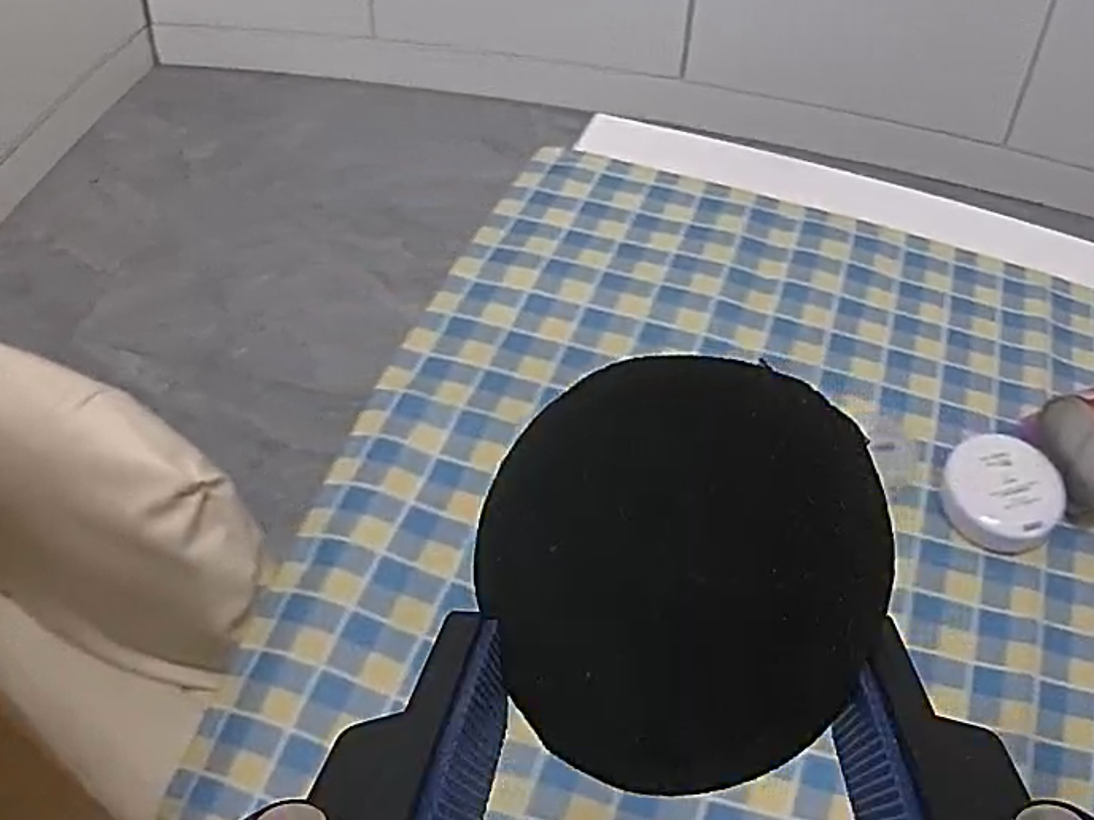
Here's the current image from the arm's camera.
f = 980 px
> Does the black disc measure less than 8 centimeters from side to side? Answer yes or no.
yes
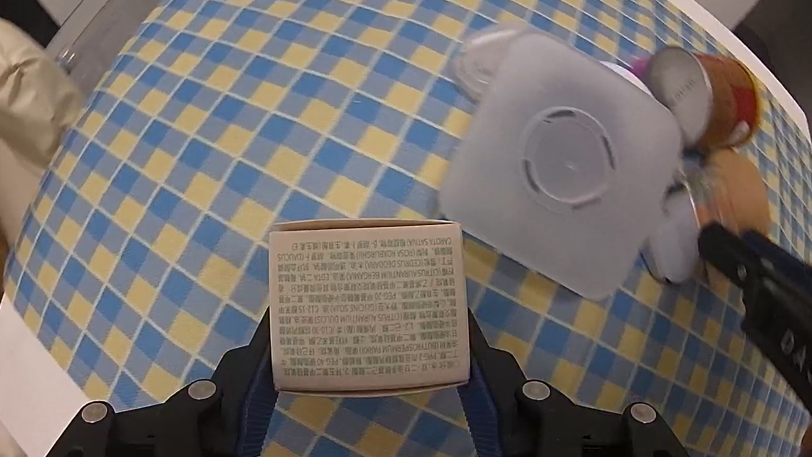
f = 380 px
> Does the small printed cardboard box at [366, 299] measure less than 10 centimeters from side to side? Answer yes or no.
yes
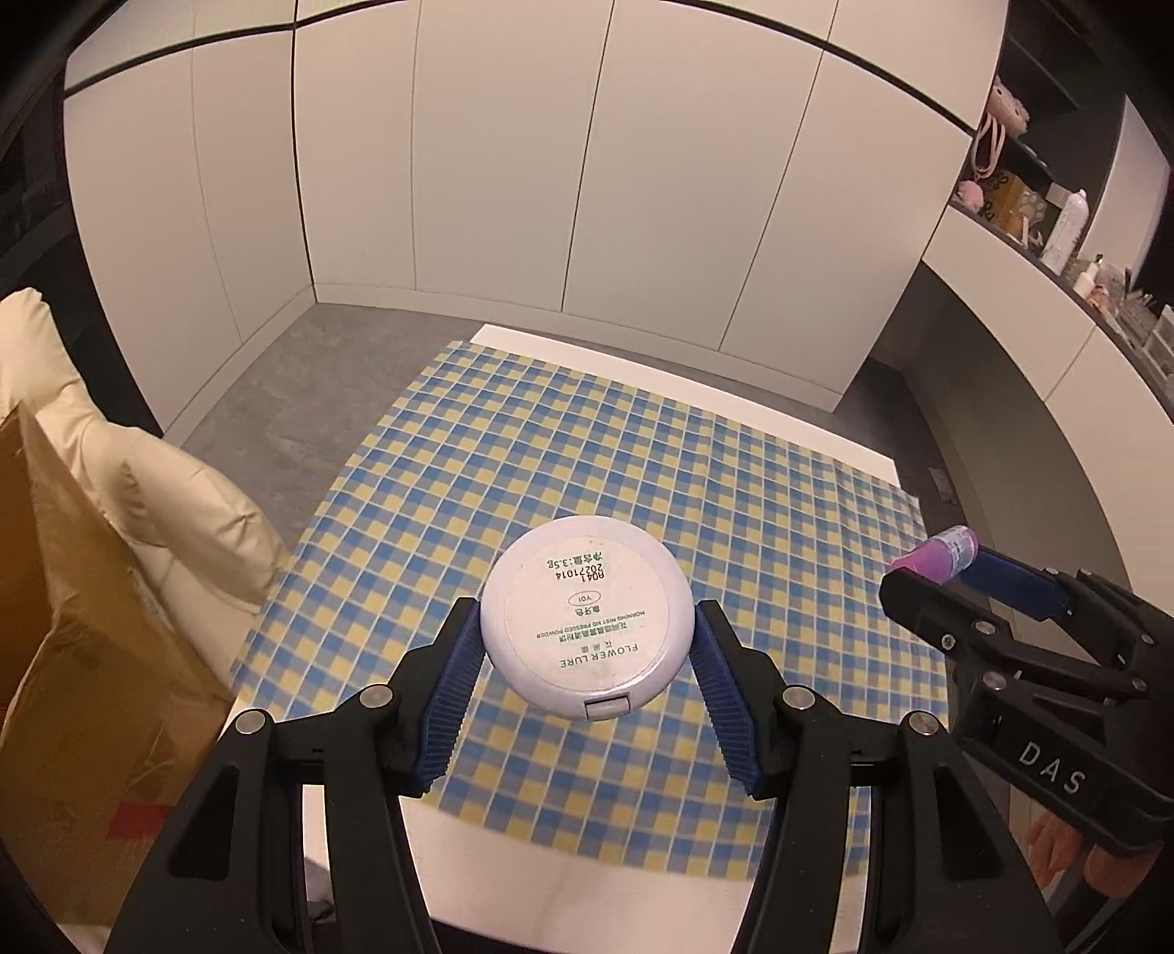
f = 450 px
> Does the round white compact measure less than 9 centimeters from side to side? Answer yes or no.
yes
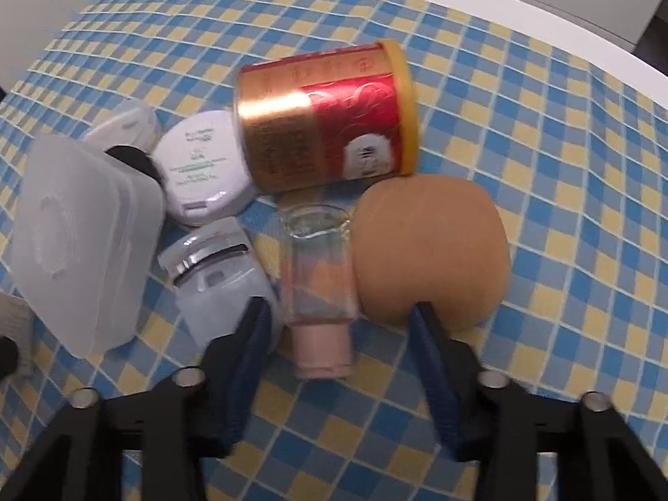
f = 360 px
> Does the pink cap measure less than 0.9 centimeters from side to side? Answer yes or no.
no
